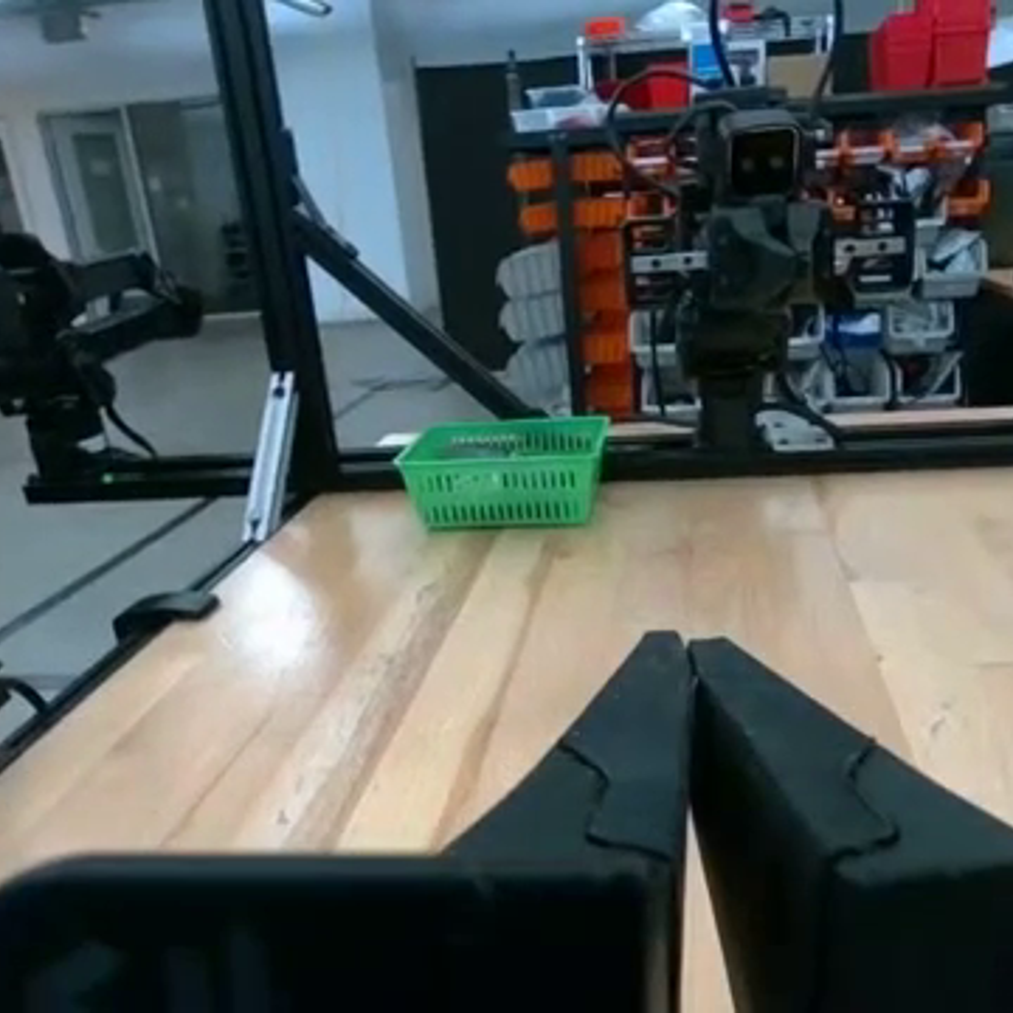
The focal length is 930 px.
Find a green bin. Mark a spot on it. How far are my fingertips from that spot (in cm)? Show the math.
Where the fingertips would meet: at (676, 673), depth ≈ 10.9 cm
Green bin: at (493, 474), depth ≈ 67.0 cm
Ahead = object depth - fingertip depth = 67.0 - 10.9 = 56.1 cm
Right of the fingertips ≈ -7.8 cm
Down from the fingertips ≈ -4.9 cm
Distance = √(ahead² + right² + down²) = √(56.1² + (-7.8)² + (-4.9)²) = 56.9 cm
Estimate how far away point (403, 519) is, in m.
0.725
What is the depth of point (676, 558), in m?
0.613
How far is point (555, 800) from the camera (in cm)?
6.6
